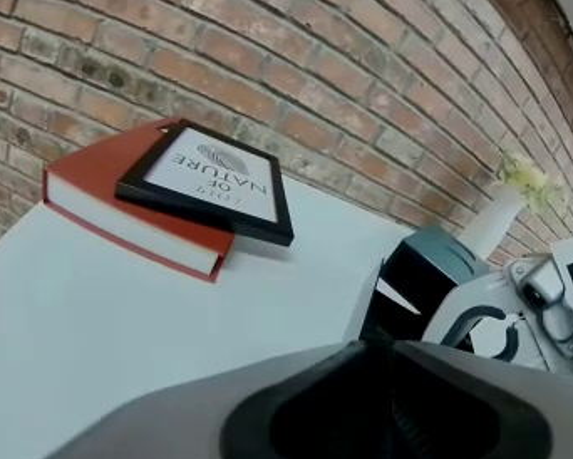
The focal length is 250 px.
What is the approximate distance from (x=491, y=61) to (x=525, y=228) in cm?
63.0

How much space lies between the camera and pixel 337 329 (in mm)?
236

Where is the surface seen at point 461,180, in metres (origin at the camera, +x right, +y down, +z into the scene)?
(0.431, -0.127, 0.523)

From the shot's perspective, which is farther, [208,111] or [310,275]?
[208,111]

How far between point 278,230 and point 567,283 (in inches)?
9.03

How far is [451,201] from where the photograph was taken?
1.837 feet

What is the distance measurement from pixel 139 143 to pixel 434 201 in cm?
60.4

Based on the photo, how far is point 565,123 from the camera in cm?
41.3

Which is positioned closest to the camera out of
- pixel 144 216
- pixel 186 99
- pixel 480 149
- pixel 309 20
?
pixel 144 216

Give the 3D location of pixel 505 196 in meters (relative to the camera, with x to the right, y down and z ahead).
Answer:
(0.486, -0.074, 0.426)

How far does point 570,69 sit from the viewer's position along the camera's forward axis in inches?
12.74

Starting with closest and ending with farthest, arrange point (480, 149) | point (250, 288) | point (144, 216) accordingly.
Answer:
point (144, 216) < point (250, 288) < point (480, 149)

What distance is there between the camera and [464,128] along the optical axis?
1.477 ft

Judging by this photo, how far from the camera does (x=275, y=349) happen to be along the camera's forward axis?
195 millimetres

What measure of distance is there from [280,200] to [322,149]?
0.783 feet

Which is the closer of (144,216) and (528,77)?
(144,216)

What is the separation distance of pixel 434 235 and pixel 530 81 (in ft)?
1.618

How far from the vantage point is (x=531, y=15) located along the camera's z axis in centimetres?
27.9

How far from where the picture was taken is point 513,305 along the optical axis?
0.130 m

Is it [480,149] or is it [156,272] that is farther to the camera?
[480,149]

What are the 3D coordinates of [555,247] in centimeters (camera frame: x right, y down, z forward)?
(16.1, 1.3, 9.8)

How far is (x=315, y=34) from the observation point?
36.7cm

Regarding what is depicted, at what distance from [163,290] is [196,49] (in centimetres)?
39.1
